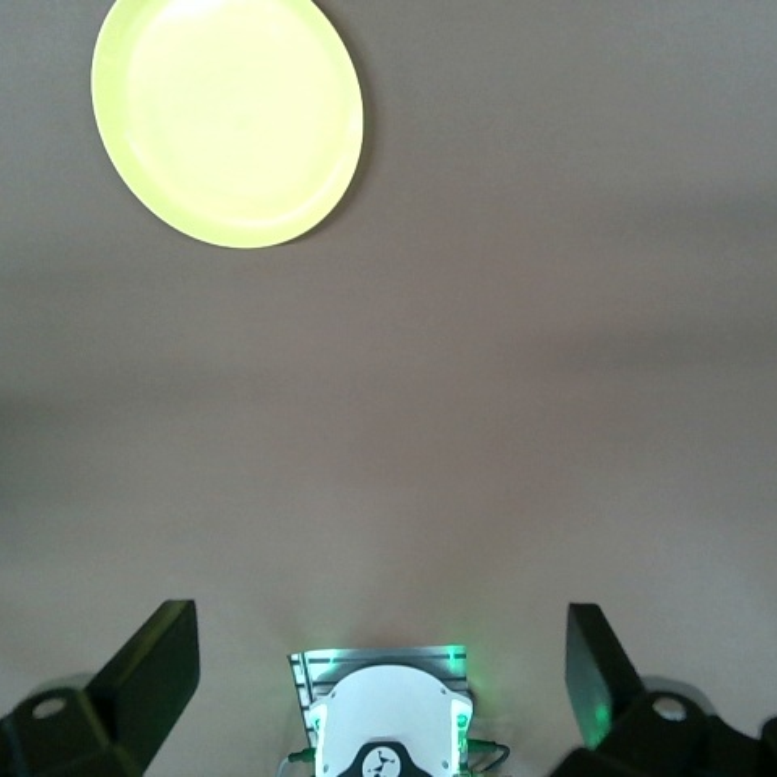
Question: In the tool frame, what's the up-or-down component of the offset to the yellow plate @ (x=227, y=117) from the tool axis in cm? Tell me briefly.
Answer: 22.1 cm up in the wrist view.

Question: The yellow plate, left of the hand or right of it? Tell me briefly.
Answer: Left, that's it.

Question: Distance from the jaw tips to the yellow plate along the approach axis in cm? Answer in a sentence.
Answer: I'd say 30.9 cm.

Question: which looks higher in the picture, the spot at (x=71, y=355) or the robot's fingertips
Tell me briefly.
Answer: The spot at (x=71, y=355) is higher in the picture.

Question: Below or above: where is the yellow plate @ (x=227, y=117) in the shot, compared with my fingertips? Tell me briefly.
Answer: In the shot, the yellow plate @ (x=227, y=117) is above the fingertips.

